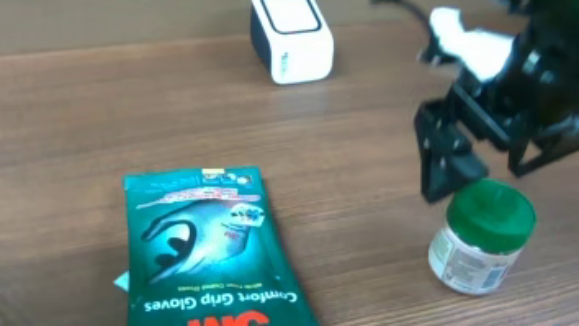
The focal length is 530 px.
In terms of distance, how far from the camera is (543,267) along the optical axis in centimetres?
51.2

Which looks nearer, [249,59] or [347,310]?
[347,310]

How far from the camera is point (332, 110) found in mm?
675

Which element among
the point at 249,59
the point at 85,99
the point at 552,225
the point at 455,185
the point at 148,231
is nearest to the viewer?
the point at 455,185

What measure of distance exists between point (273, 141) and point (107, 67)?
26.3 centimetres

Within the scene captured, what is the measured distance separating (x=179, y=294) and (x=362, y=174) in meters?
0.270

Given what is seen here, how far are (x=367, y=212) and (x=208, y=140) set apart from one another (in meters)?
0.197

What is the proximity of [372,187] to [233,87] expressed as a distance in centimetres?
23.5

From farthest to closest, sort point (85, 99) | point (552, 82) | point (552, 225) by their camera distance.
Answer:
point (85, 99) → point (552, 225) → point (552, 82)

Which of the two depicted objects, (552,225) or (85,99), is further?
(85,99)

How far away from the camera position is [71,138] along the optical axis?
0.579m

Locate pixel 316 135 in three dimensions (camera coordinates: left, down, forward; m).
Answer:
(-0.030, -0.033, 0.632)

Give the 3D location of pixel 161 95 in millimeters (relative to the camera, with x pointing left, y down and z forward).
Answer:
(163, -85, 662)

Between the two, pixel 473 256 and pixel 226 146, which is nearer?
pixel 473 256

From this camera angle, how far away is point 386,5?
0.873 metres

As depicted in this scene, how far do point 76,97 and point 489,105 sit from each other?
1.576 ft

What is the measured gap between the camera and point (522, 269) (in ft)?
1.663

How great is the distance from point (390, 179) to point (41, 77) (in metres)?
0.456

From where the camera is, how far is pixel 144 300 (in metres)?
0.375

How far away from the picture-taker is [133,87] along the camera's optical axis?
66.8cm

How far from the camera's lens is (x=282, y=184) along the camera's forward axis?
56.0 centimetres

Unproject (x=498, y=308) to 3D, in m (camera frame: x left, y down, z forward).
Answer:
(-0.178, 0.125, 0.469)

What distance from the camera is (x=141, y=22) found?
0.740m
